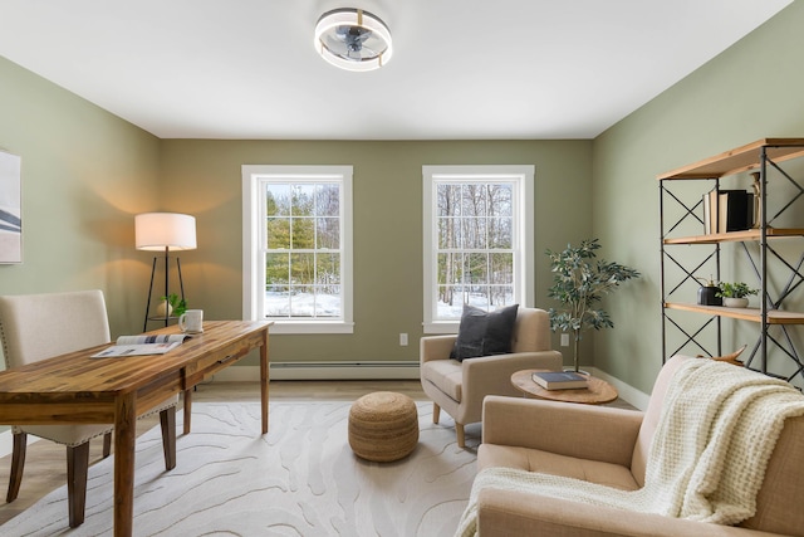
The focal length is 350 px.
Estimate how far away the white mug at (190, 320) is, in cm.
211.7
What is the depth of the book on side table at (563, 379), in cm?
183.4
